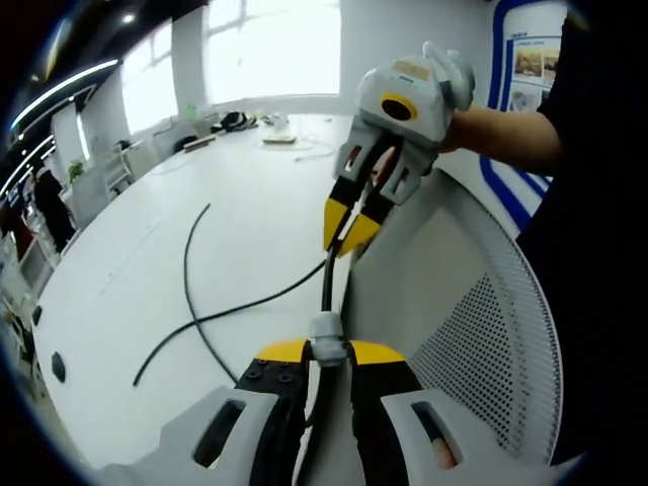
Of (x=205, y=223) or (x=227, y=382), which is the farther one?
(x=205, y=223)

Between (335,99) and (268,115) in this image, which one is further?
(335,99)

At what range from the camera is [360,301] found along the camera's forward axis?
32.1cm

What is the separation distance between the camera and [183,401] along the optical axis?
198 millimetres

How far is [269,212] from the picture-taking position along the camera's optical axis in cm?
52.7

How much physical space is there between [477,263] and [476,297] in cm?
3.0

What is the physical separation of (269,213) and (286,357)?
0.47 meters

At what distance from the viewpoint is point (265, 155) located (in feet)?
2.76

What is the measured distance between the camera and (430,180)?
0.24 metres

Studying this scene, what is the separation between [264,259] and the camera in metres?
0.41

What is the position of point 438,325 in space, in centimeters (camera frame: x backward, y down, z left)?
(-17.0, 7.5, -10.3)

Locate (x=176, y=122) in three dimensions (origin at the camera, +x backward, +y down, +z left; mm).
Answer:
(-2021, -1657, 2041)

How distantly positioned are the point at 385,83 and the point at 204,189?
2.315 ft

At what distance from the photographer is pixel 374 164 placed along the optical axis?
18.9 centimetres

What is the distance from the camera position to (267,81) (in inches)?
68.59

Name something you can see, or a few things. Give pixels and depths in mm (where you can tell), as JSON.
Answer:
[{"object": "grey cable gland", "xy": [326, 337]}, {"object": "white table", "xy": [153, 263], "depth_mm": 389}]

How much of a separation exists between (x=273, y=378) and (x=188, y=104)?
121.09 inches

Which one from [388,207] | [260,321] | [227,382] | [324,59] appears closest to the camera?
[388,207]
